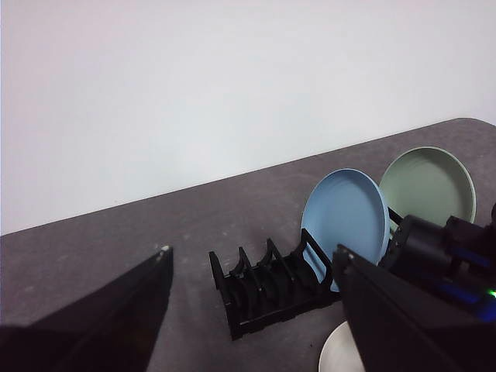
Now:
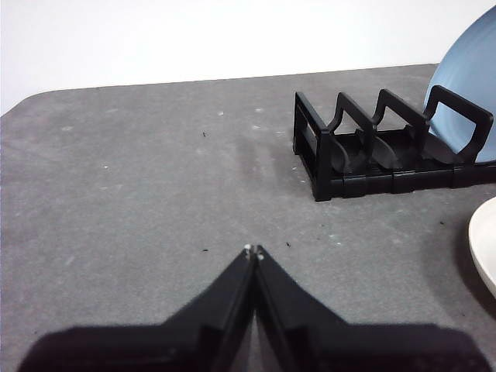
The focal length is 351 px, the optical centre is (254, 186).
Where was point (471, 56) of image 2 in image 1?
[324, 201]
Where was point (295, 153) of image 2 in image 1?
[216, 289]
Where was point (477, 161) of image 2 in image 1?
[331, 290]
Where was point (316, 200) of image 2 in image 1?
[232, 339]
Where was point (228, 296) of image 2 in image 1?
on the gripper
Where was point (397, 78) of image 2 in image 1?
[290, 179]
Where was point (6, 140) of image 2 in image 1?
out of view
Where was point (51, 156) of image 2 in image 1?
hidden
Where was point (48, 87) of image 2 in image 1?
out of view
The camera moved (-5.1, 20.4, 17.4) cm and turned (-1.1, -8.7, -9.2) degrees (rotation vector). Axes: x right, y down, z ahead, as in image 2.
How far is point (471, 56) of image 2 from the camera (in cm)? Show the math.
In image 1: (324, 201)
Lens distortion: small
Without the rotation = (324, 201) rotated by (1.1, 8.7, 9.2) degrees = (378, 211)
Shift in y = 211 - 56 = 155 px
Pixels from centre = 211 - 186 = 25 px
Depth = (focal length * move down - pixels from centre * move ahead) / shift = (351 * 20.4 - 25 * 17.4) / 155 = (7160.4 - 435) / 155 = 6725.4 / 155 = 43.4 cm
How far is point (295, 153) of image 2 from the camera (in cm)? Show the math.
In image 1: (216, 289)
Lens distortion: small
Without the rotation = (216, 289) rotated by (1.1, 8.7, 9.2) degrees = (254, 278)
Shift in y = 278 - 153 = 125 px
Pixels from centre = 278 - 186 = 92 px
Depth = (focal length * move down - pixels from centre * move ahead) / shift = (351 * 20.4 - 92 * 17.4) / 125 = (7160.4 - 1600.8) / 125 = 5559.6 / 125 = 44.5 cm
